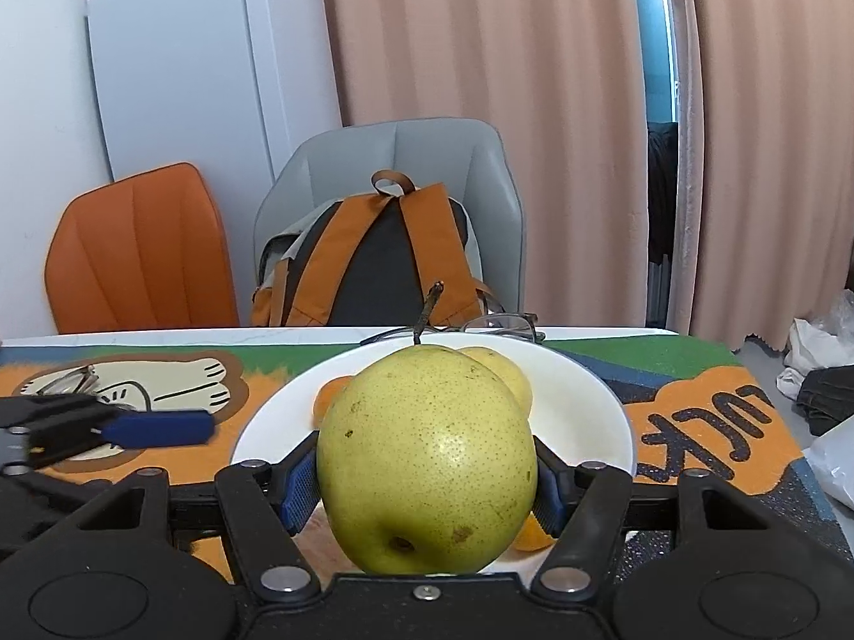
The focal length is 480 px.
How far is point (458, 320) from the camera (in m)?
0.611
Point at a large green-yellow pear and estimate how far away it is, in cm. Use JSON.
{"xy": [425, 446], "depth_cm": 9.7}
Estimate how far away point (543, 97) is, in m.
1.231
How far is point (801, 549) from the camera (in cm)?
4.9
